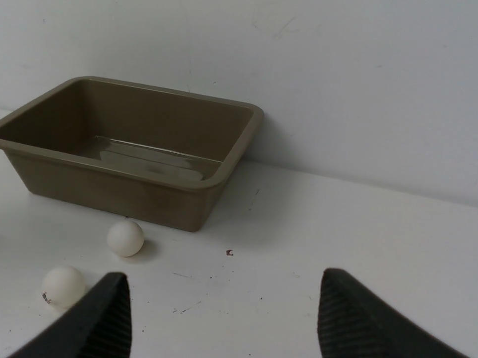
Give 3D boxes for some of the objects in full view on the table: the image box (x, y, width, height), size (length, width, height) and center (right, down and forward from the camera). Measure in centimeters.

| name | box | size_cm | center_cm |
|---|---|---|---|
| white ping pong ball | [107, 220, 37, 37] | [3.8, 2.7, 3.6] | [-12.6, 7.2, 49.8] |

